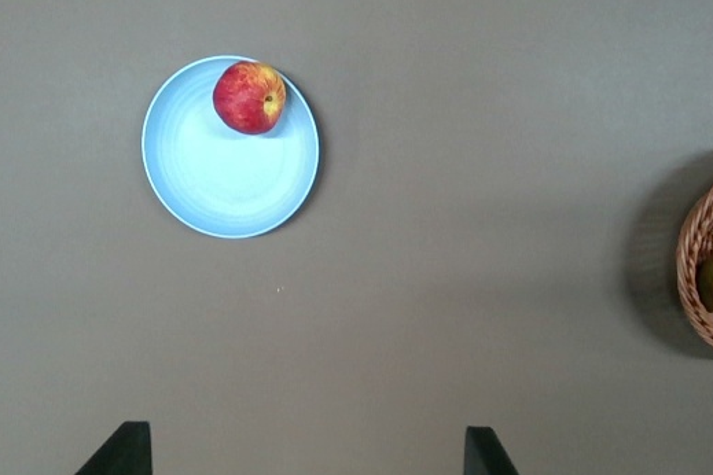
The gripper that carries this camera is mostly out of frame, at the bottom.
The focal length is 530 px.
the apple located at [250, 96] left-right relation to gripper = left
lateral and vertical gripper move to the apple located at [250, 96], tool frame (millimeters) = left: 82, up: 189
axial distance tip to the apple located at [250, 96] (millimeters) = 387
